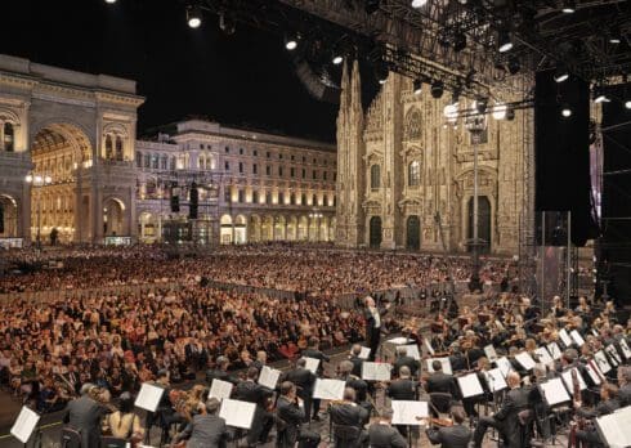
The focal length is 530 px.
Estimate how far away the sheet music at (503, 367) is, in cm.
915.6
